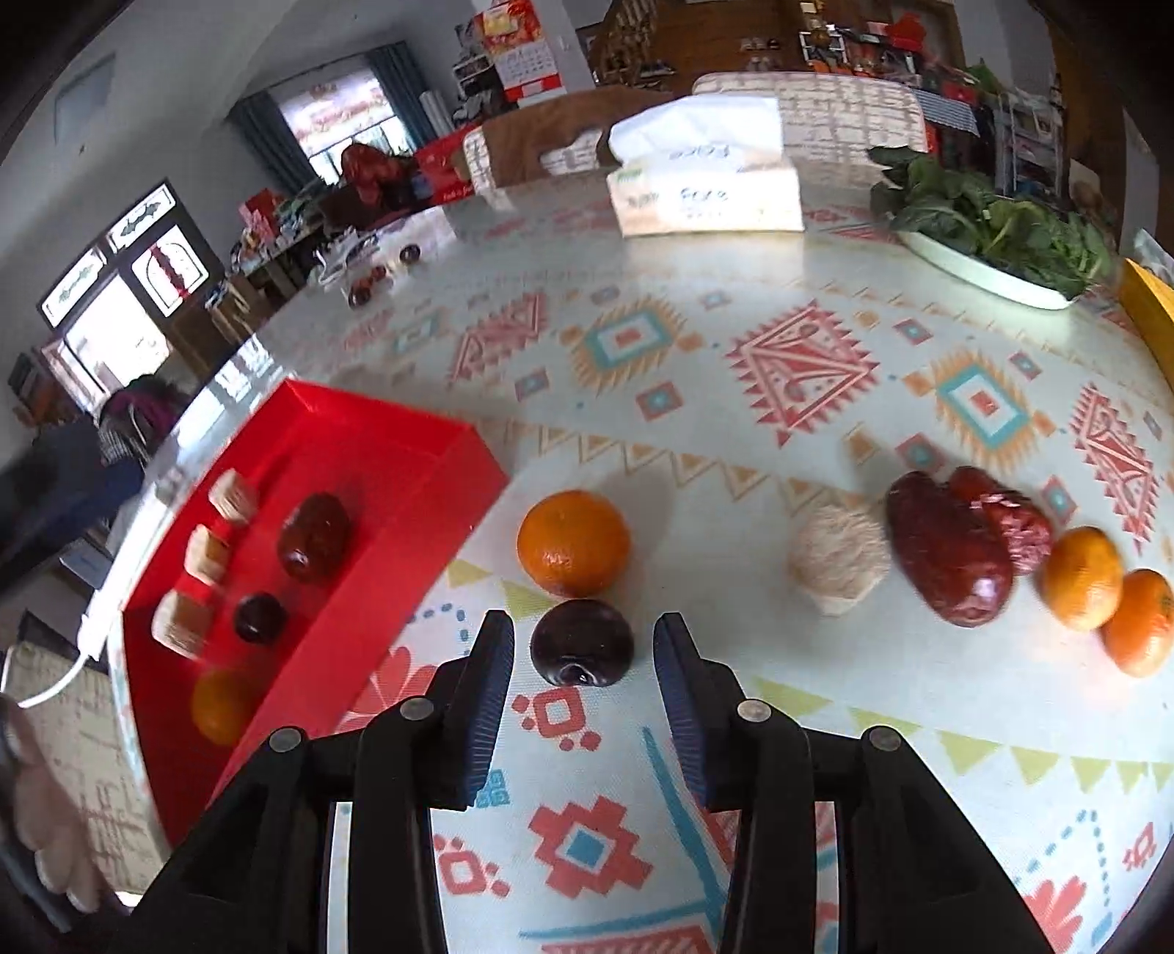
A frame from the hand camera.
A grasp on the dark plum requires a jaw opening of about 2.9 centimeters.
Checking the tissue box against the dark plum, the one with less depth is the dark plum.
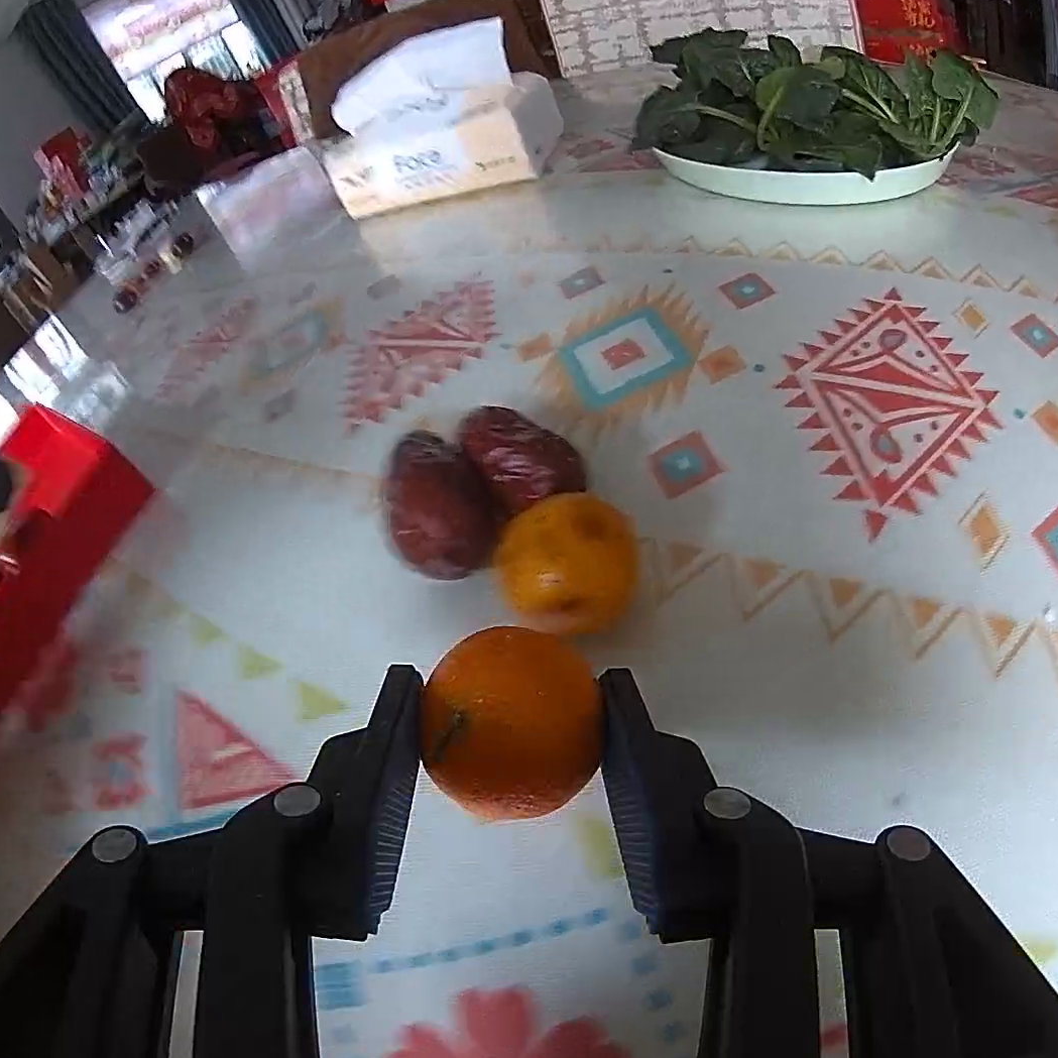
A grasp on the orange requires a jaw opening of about 3.2 centimeters.
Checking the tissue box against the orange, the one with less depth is the orange.
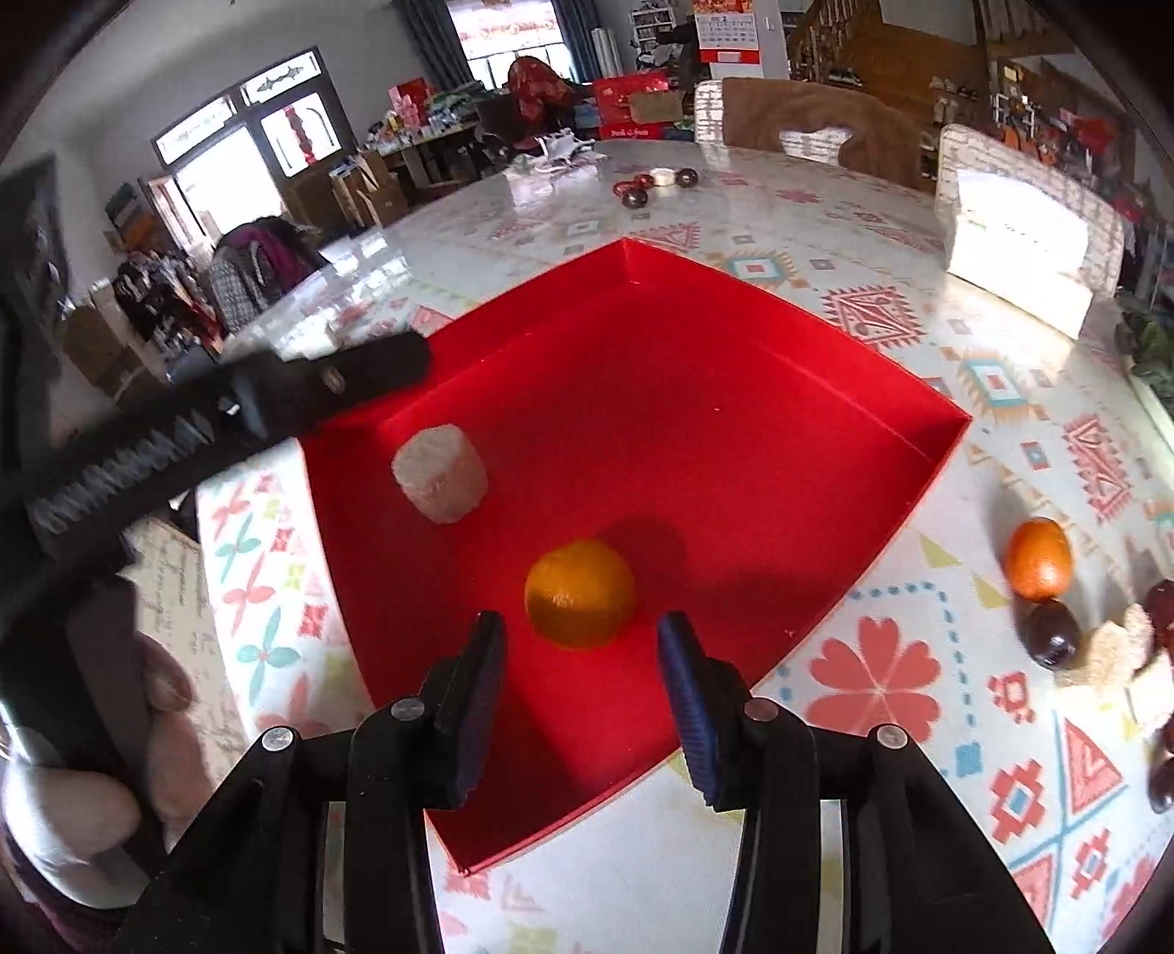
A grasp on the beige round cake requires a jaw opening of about 3.5 centimeters.
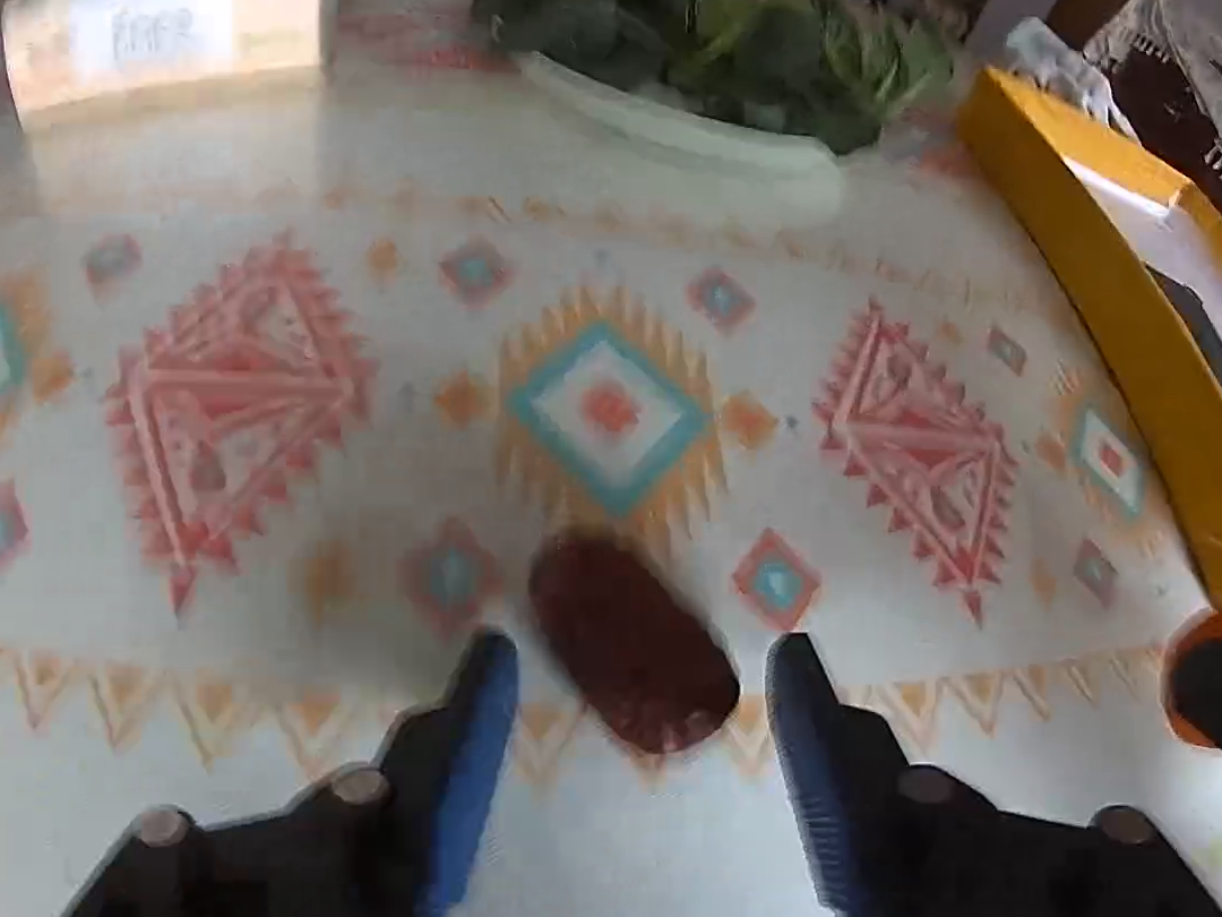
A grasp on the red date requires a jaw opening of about 2.4 centimeters.
